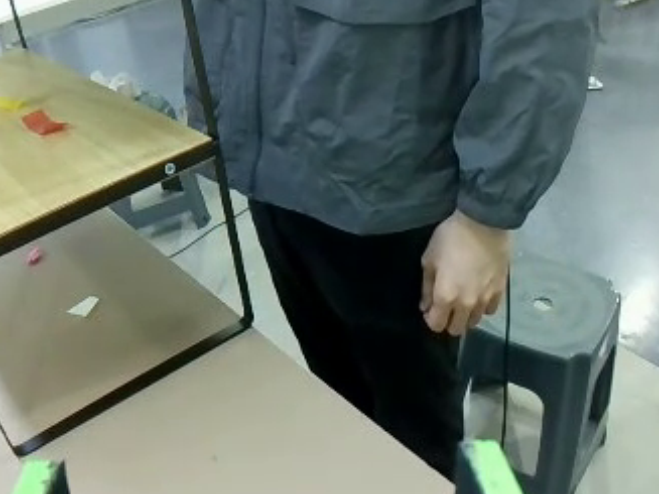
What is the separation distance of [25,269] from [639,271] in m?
1.64

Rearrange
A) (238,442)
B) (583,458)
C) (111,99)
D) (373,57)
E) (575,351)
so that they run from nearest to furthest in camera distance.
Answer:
(238,442), (111,99), (373,57), (575,351), (583,458)

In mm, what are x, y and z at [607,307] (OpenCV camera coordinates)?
(489, 103, 1208)

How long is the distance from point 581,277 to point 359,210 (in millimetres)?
743

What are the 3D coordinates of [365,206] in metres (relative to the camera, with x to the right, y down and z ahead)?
(0.035, -0.038, 0.685)

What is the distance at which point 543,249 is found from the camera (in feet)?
6.48

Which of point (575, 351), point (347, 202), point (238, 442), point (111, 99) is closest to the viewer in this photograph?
point (238, 442)

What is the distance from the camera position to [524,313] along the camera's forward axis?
1.21 metres

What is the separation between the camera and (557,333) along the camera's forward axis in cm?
116.2

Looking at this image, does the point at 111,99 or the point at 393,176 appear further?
the point at 393,176

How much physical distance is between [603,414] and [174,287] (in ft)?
3.34

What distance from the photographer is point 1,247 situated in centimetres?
39.7

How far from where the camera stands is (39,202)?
1.375ft

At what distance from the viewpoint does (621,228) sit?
2.01 metres

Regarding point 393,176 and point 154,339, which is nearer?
point 154,339

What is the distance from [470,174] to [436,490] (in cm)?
24.7

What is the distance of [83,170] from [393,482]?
11.02 inches

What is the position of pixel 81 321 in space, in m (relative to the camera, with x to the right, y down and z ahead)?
(-0.207, 0.063, 0.583)

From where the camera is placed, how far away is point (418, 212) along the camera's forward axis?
0.68 meters

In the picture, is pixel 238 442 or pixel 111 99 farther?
pixel 111 99

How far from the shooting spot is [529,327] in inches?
46.45

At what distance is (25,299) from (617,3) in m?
4.03

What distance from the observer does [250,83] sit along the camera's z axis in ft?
2.33
